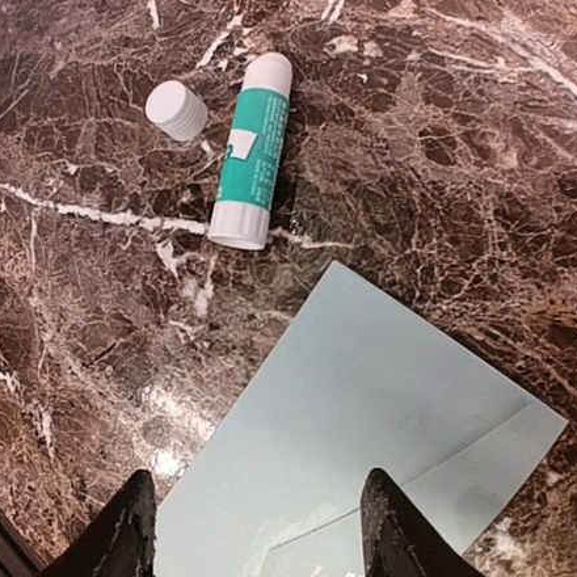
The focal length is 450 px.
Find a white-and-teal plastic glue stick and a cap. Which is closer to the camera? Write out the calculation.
White-and-teal plastic glue stick: pixel (256, 140), depth ≈ 17.6 cm
Cap: pixel (177, 110), depth ≈ 19.7 cm
Comparison: 17.6 < 19.7
Closer: white-and-teal plastic glue stick
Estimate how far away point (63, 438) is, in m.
0.216
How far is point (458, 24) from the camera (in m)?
0.172
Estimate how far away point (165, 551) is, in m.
0.179
